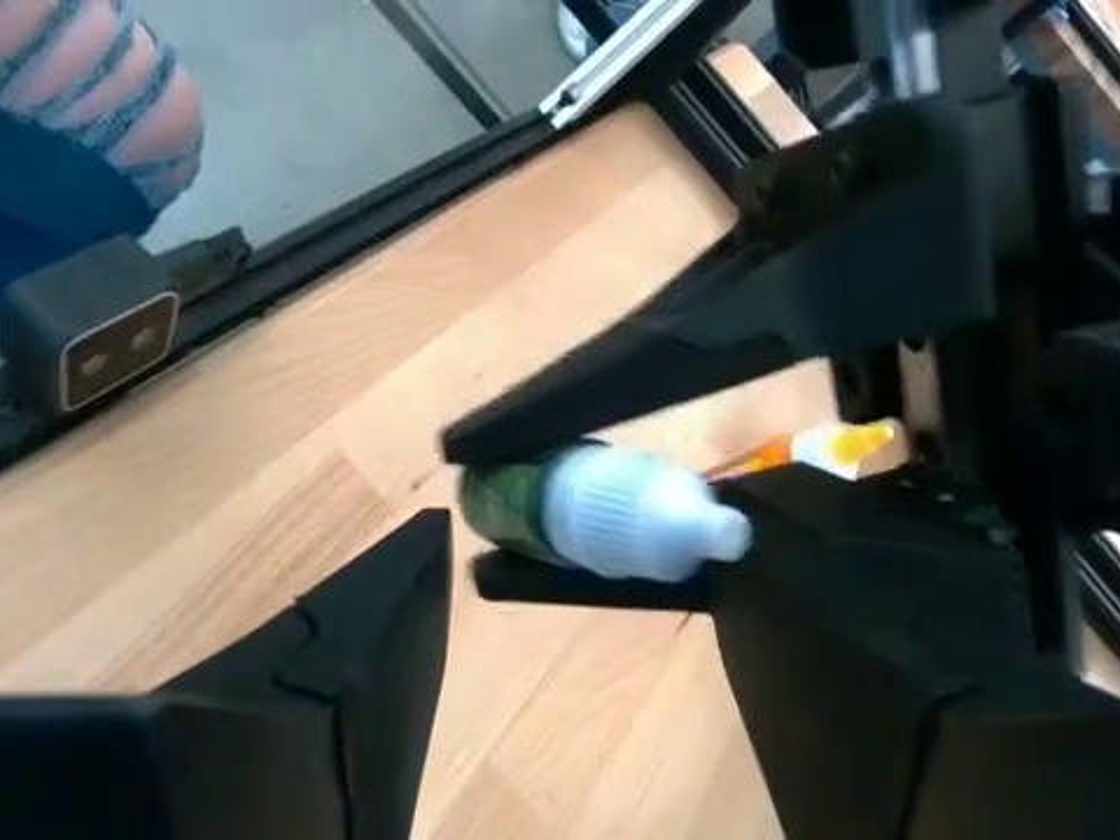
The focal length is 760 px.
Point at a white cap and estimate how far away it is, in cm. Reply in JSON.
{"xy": [656, 519], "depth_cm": 9.3}
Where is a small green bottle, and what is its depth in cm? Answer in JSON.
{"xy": [509, 495], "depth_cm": 10.9}
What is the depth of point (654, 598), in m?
0.111
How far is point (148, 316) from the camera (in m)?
0.245
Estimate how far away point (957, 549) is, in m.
0.105
